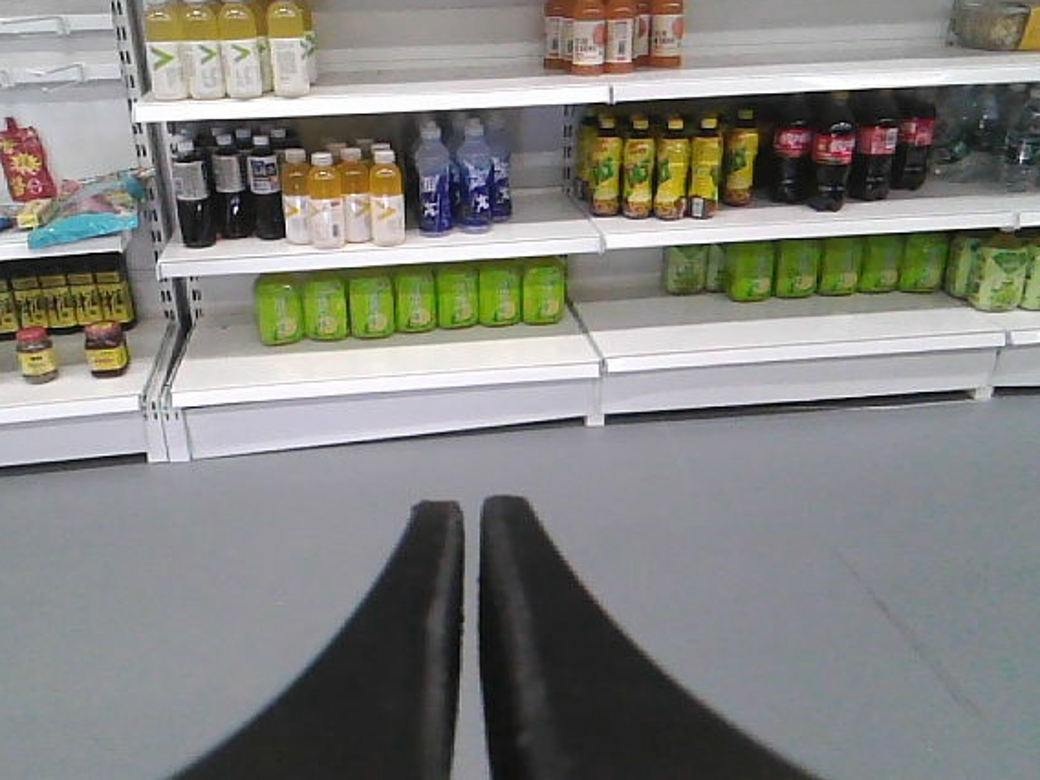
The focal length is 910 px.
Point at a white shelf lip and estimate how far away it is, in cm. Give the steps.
Location: (227, 368)
Opposite edges: (180, 365), (589, 342)
Apparent span = √((589 - 180)² + (365 - 342)²) = 410 px
Real span ≈ 88.1 cm
Depth = focal length · real span / apparent span = 910 · 88.1 / 410 = 195.5 cm
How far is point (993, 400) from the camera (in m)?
2.037
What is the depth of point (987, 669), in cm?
134.7
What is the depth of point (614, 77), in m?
1.793
